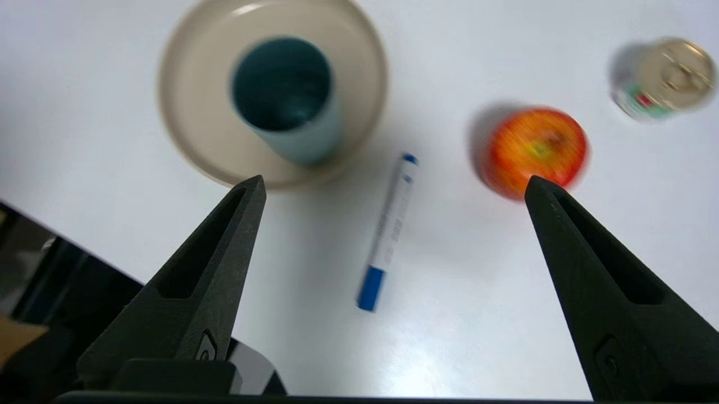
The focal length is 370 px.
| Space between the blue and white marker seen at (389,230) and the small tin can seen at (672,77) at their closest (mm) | 208 |
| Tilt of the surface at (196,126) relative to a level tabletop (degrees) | 7 |
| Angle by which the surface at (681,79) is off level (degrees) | 2 |
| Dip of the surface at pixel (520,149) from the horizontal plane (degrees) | 7 |
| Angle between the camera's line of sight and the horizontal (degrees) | 81 |
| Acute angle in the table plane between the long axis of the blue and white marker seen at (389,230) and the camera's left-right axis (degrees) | 73 |
